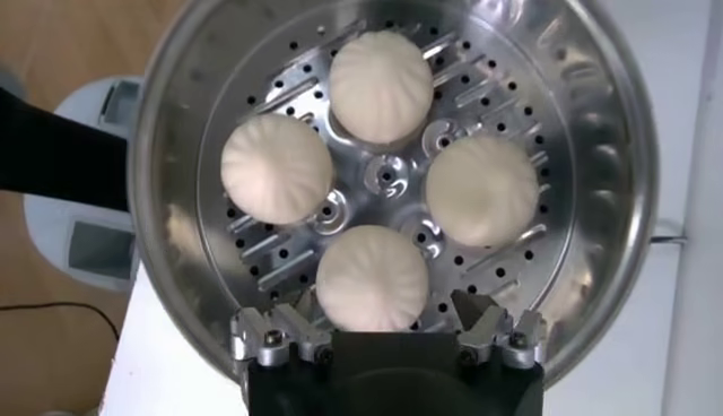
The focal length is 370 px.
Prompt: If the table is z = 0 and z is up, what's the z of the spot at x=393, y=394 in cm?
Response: 31.3 cm

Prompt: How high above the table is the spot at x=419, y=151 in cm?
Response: 15.3 cm

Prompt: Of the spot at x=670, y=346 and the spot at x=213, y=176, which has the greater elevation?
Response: the spot at x=213, y=176

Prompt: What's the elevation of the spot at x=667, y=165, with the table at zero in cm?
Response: 0.0 cm

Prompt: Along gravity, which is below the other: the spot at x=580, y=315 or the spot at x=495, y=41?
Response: the spot at x=495, y=41

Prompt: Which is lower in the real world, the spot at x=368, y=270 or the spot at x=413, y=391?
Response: the spot at x=368, y=270

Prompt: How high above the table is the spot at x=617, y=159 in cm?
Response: 20.5 cm

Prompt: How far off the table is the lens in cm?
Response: 42.4 cm

